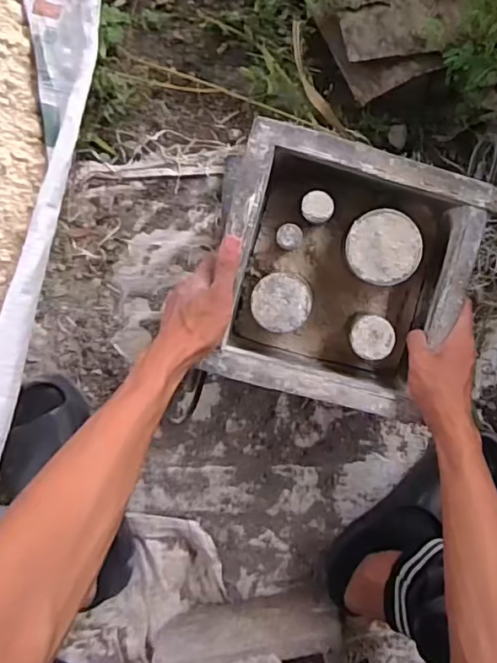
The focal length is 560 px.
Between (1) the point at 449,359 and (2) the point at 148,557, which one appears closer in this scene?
(1) the point at 449,359

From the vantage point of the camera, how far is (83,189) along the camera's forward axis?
0.681m

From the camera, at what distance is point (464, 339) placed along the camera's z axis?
515 millimetres

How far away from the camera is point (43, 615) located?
1.115 ft

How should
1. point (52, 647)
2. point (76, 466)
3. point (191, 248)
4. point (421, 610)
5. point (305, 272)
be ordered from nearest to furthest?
point (52, 647) → point (76, 466) → point (421, 610) → point (305, 272) → point (191, 248)

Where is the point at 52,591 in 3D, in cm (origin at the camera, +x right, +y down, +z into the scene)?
(-10.4, 14.3, 35.0)

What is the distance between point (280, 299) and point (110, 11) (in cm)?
41.2

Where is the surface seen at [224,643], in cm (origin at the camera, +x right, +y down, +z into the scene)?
(-1.8, 32.5, 63.2)

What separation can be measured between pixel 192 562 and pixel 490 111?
64.7 cm

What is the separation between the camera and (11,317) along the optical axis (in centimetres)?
63.5

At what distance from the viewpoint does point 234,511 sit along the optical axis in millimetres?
702

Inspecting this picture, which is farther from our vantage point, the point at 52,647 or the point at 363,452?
the point at 363,452

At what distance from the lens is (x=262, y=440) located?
2.273 feet

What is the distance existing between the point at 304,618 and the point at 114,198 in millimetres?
519

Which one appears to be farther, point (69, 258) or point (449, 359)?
point (69, 258)

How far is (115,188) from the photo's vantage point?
67.7cm

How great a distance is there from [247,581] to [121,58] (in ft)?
2.095

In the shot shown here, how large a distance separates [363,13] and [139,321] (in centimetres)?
43.7

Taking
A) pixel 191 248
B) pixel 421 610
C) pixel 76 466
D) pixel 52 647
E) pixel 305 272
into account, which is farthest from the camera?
pixel 191 248

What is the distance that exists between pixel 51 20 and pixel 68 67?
56 millimetres

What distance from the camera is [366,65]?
1.935 ft

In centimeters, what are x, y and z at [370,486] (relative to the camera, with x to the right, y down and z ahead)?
(15.1, 18.5, 67.3)

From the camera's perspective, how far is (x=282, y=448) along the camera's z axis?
69.0 centimetres
